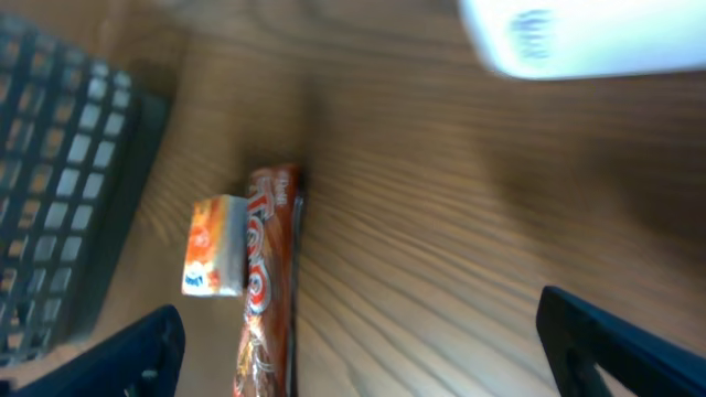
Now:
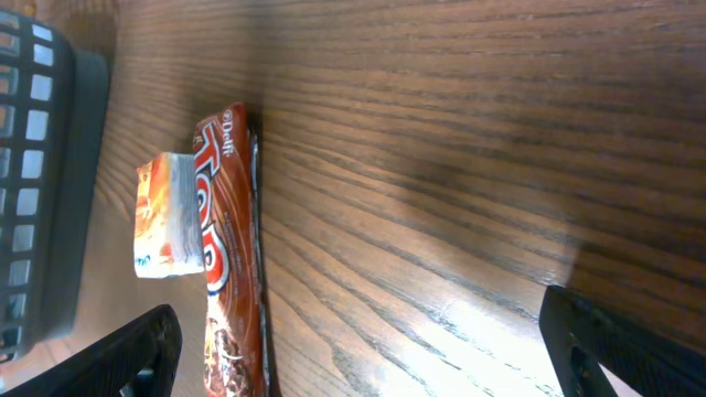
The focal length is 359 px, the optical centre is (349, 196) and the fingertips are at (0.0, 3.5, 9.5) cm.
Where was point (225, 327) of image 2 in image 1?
[263, 342]
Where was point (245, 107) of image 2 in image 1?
[297, 170]
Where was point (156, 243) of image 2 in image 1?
[208, 267]
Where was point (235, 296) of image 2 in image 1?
[273, 318]
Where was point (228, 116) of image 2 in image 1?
[285, 175]
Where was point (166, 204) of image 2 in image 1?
[220, 236]
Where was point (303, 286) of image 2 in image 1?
[329, 315]
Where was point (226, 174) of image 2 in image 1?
[278, 221]
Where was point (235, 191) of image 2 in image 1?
[283, 234]
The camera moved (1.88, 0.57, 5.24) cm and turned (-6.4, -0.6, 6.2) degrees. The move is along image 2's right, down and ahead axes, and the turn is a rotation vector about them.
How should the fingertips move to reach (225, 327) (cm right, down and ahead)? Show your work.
Match in image 1: (263, 342)
Lens distortion: small
Without the rotation = (263, 342) rotated by (6.4, 0.6, -6.2) degrees = (284, 305)
Disparity in x = 284 - 225 = 59 px
Pixels from centre = 284 - 349 = -65 px
Depth = (focal length * move right - pixels from centre * move ahead) / disparity = (359 * 1.88 - (-65) * 5.24) / 59 = (674.92 - (-340.6)) / 59 = 1015.52 / 59 = 17.2 cm
Right of the camera = (x - centre x) * depth / focal length = (225 - 349) * 17.2 / 359 = -5.9 cm
Down from the camera = (y - centre y) * depth / focal length = (327 - 196) * 17.2 / 359 = 6.3 cm
From the fingertips = (right, down, depth) - fingertips = (-5.9, 6.3, 17.2) - (0.0, 3.5, 9.5) = (-5.9, 2.8, 7.7) cm
If I closed now, would that point be between the fingertips? no
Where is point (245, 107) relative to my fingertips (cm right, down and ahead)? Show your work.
Match in image 1: (297, 170)
Lens distortion: small
Without the rotation = (297, 170) rotated by (6.4, 0.6, -6.2) degrees = (295, 135)
Disparity in x = 295 - 245 = 50 px
Pixels from centre = 295 - 349 = -54 px
Depth = (focal length * move right - pixels from centre * move ahead) / disparity = (359 * 1.88 - (-54) * 5.24) / 50 = (674.92 - (-282.96)) / 50 = 957.88 / 50 = 19.2 cm
Right of the camera = (x - centre x) * depth / focal length = (245 - 349) * 19.2 / 359 = -5.6 cm
Down from the camera = (y - centre y) * depth / focal length = (107 - 196) * 19.2 / 359 = -4.8 cm
From the fingertips = (right, down, depth) - fingertips = (-5.6, -4.8, 19.2) - (0.0, 3.5, 9.5) = (-5.6, -8.3, 9.7) cm
If I closed now, would that point be between the fingertips? no
